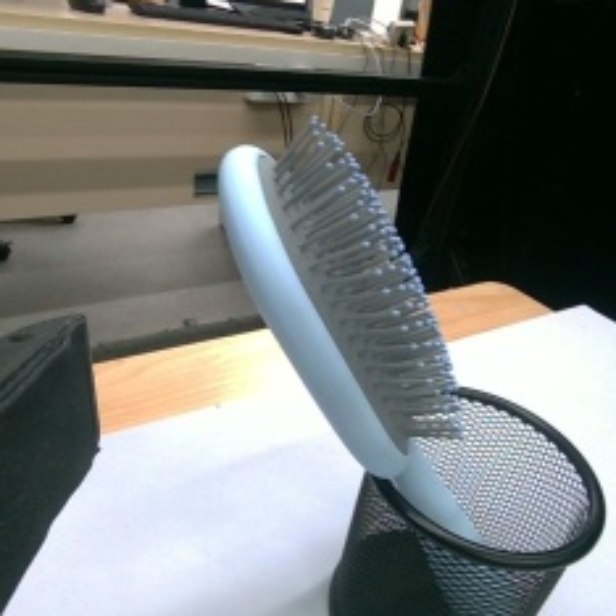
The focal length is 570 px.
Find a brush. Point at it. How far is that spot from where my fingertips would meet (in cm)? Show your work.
Where the fingertips would meet: at (354, 337), depth ~ 11.4 cm
Brush: at (319, 251), depth ~ 15.0 cm
Ahead = object depth - fingertip depth = 15.0 - 11.4 = 3.6 cm
Right of the fingertips ~ -0.6 cm
Down from the fingertips ~ -2.0 cm
Straight-line distance = sqrt(ahead**2 + right**2 + down**2) = sqrt(3.6**2 + (-0.6)**2 + (-2.0)**2) = 4.2 cm
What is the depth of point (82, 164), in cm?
127.4
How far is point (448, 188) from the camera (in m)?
1.388
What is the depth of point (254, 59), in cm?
132.0
